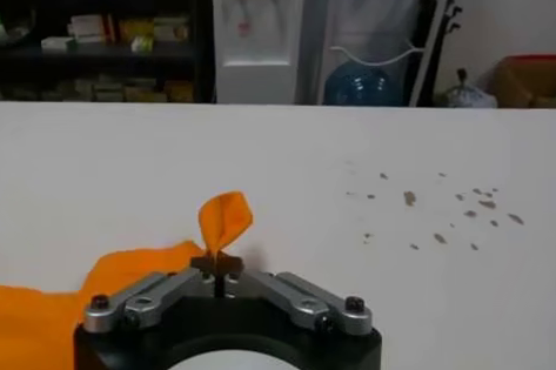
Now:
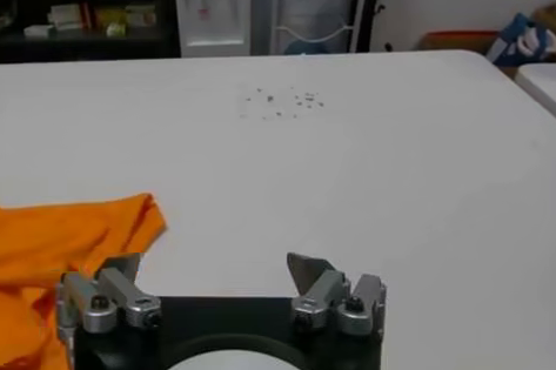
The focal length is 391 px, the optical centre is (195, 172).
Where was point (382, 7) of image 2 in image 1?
[456, 26]
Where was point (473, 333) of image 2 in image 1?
out of view
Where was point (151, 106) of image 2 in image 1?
[196, 199]
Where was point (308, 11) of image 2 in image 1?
[364, 28]
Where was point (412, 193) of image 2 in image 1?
out of view
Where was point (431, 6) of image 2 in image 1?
[516, 25]
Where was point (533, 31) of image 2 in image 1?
out of view
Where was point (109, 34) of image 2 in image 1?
[134, 49]
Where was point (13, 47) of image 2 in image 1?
[29, 60]
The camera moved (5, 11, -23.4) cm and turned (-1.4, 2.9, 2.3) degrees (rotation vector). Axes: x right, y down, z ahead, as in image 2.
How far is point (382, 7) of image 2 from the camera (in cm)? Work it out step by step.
In image 1: (456, 26)
Lens distortion: small
Corrected for the turn = (456, 26) rotated by (1.4, -2.9, -2.3) degrees = (425, 10)
Disparity in x = 425 - 382 = 43 px
Pixels from centre = 425 - 195 = 230 px
Depth = (focal length · move right - pixels from centre · move ahead) / disparity = (391 · 5 - 230 · (-23.4)) / 43 = (1955 - (-5382)) / 43 = 7337 / 43 = 170.6 cm
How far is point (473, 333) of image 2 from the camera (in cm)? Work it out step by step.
In image 1: out of view, so can't triangulate
Depth by eye ≈ 27.3 cm
